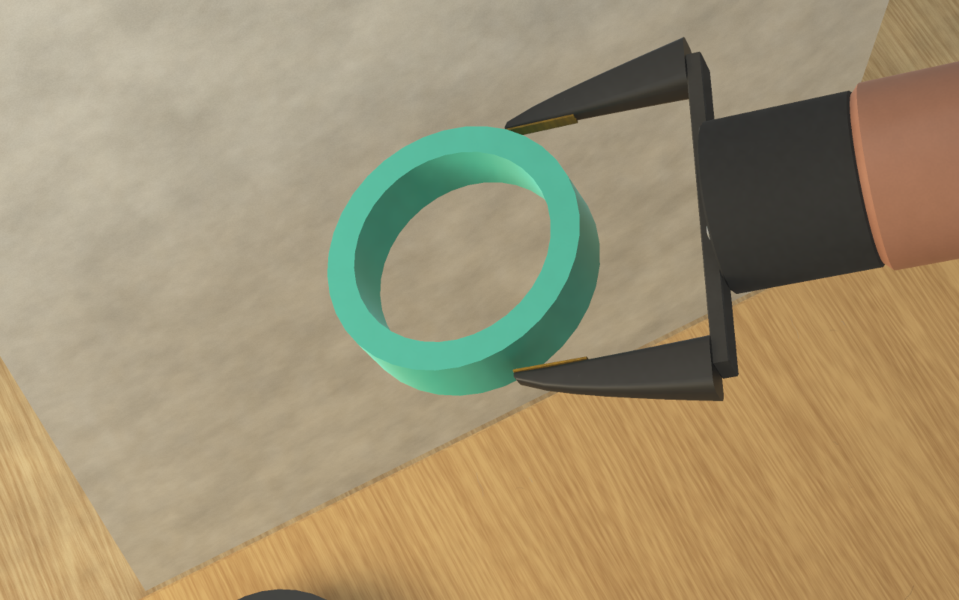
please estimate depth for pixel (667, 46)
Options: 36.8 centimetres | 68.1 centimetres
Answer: 68.1 centimetres
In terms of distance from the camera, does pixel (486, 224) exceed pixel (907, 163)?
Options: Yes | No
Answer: Yes
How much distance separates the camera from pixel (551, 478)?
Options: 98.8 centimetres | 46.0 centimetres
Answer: 98.8 centimetres
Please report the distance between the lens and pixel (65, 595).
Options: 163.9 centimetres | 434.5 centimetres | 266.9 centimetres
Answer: 163.9 centimetres
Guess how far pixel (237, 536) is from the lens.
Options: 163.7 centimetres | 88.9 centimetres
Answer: 163.7 centimetres
